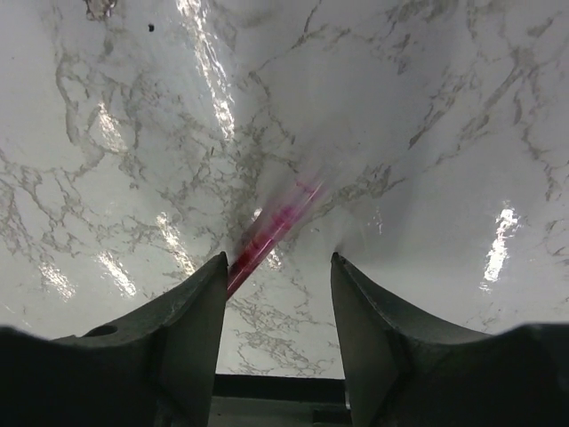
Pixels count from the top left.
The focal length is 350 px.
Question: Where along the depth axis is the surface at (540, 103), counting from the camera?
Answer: 0.097m.

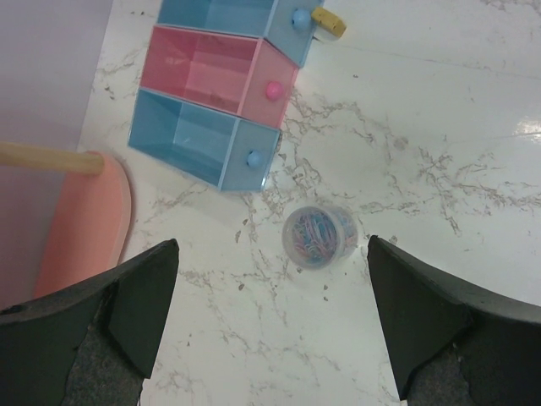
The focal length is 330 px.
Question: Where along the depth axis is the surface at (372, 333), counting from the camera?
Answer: 0.324m.

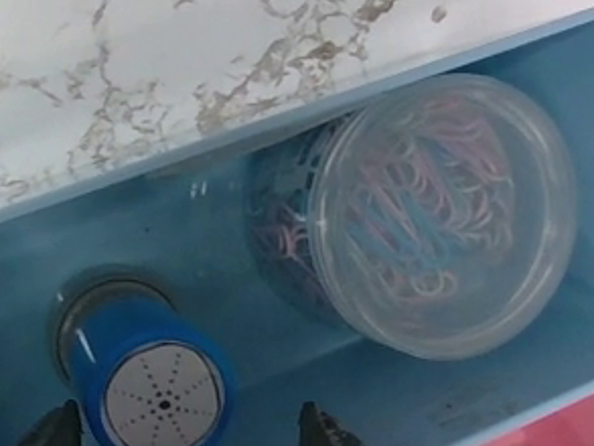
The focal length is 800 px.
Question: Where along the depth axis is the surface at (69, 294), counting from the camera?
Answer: 0.192m.

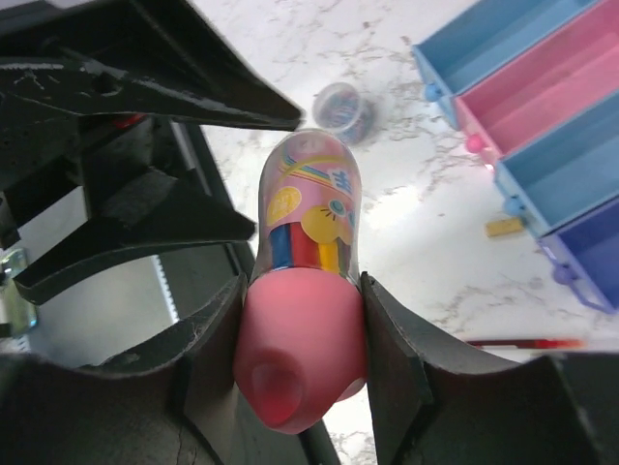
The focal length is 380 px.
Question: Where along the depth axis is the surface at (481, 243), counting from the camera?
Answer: 0.403m.

